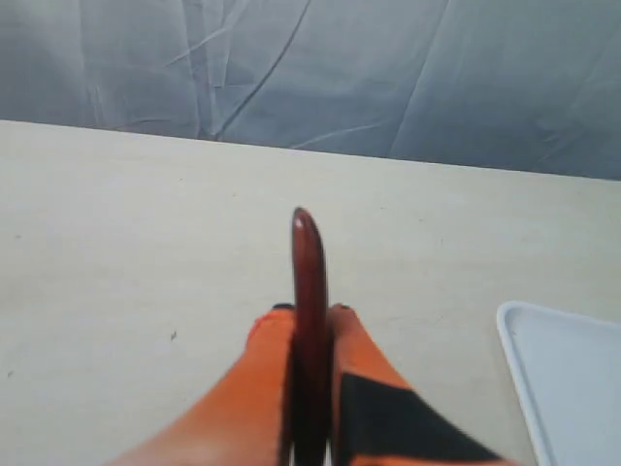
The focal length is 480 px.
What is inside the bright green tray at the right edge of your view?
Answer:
The tray is white, not green.
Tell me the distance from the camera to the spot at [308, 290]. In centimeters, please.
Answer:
9
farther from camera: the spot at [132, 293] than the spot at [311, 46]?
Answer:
no
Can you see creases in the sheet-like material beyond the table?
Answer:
Yes, it has creases.
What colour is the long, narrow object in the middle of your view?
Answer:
It is a dark reddish-brown.
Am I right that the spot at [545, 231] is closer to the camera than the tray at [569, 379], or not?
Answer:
no
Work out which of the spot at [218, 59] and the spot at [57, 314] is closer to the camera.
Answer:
spot at [57, 314]
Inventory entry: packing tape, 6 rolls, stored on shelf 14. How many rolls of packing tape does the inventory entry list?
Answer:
6 rolls
